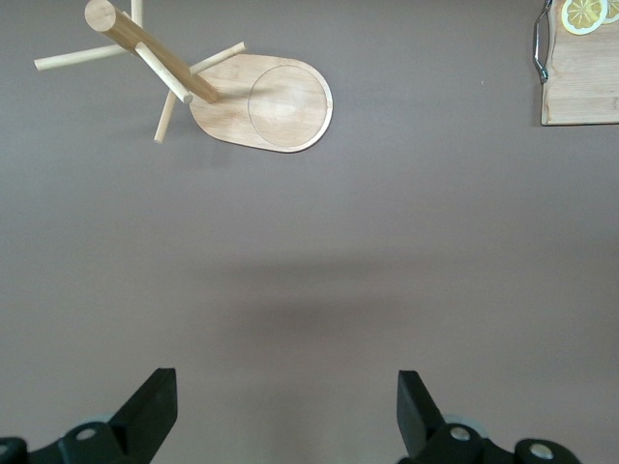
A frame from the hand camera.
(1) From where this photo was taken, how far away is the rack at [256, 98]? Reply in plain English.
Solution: In this image, the depth of the rack at [256, 98] is roughly 22.2 inches.
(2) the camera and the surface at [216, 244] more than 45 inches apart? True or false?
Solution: false
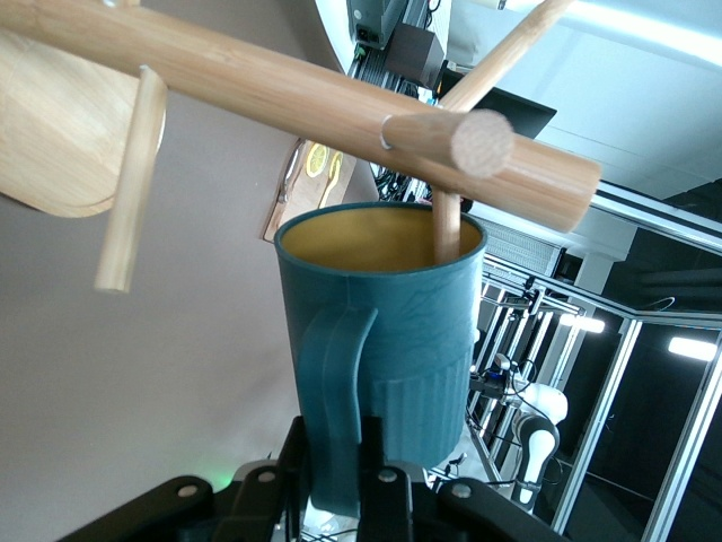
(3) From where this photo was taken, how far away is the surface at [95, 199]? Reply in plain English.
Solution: In this image, the depth of the surface at [95, 199] is roughly 12.6 inches.
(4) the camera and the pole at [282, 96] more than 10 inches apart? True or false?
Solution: false
